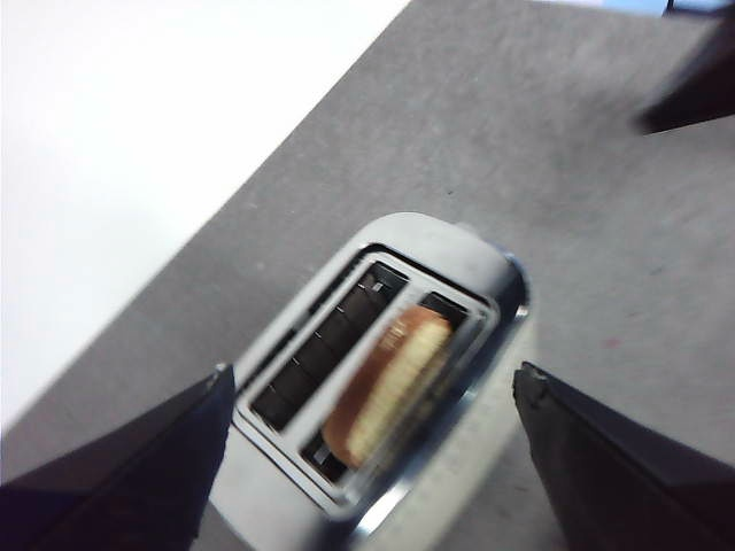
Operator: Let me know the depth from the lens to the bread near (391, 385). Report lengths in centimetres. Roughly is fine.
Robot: 31 cm from the camera.
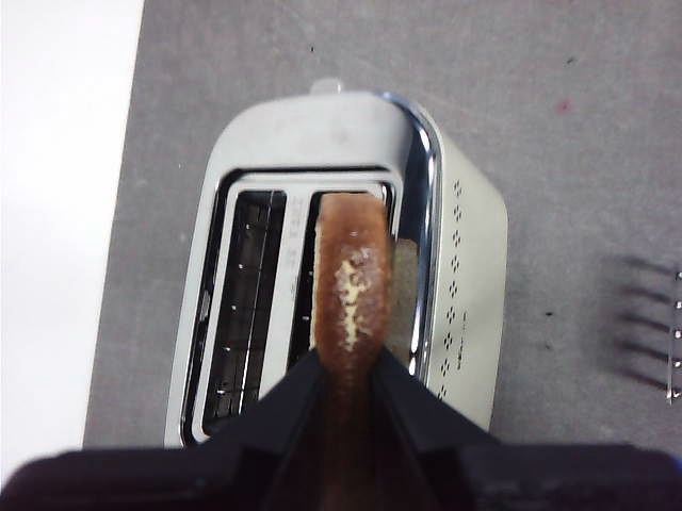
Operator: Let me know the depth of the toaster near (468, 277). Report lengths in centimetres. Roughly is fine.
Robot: 27 cm from the camera.
